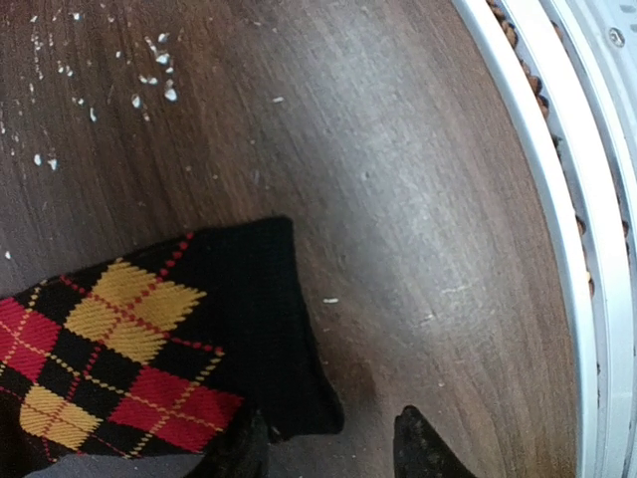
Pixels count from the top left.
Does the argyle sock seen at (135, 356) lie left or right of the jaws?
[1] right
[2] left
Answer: [2] left
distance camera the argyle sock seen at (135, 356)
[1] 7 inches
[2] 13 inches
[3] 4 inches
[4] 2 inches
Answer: [3] 4 inches
